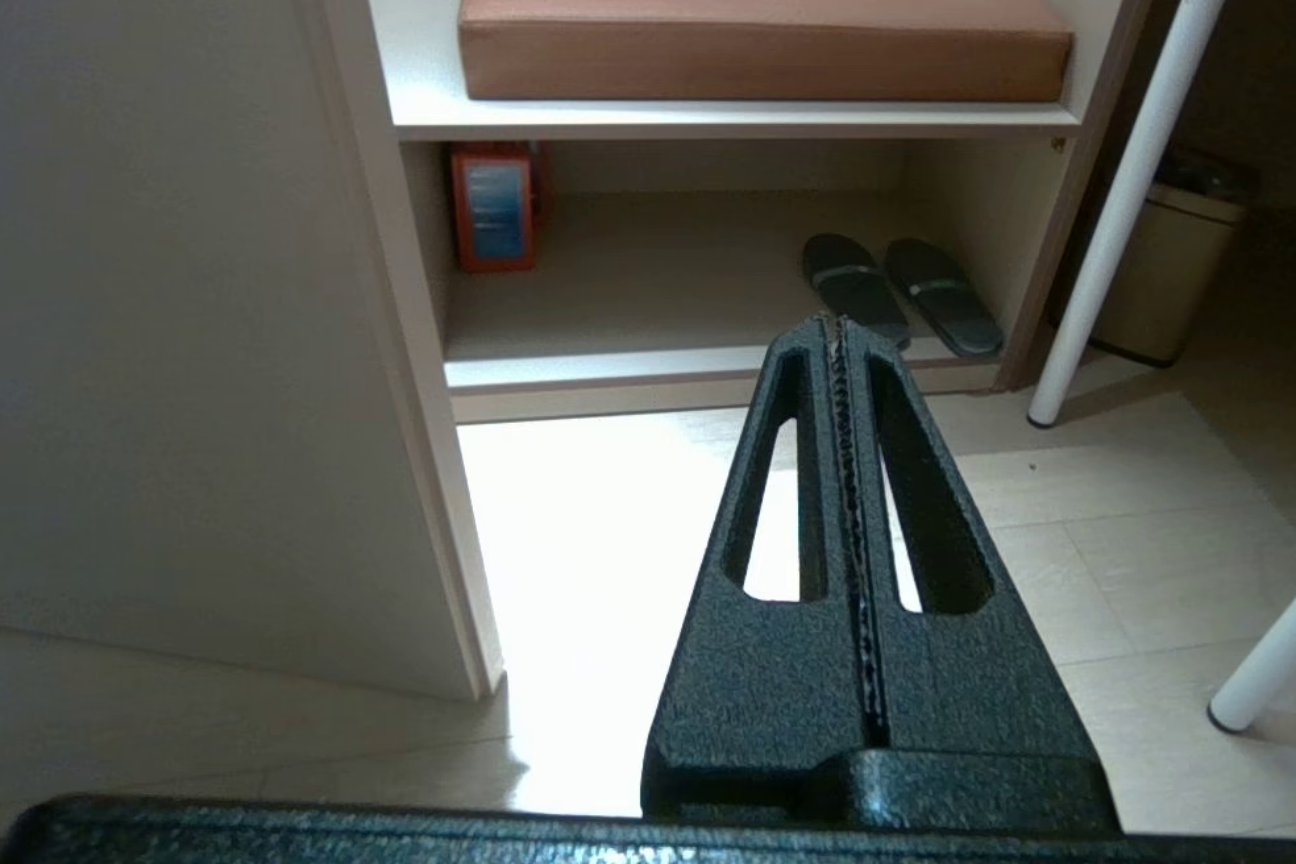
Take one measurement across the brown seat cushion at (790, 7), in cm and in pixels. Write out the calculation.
Real size ≈ 68.7 cm
Endpoints: (463, 6), (1050, 9)
Size in pixels = √((1050 − 463)² + (9 − 6)²) = 587 px
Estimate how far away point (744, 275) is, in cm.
131.5
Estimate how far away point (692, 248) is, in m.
1.355
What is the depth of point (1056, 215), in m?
1.082
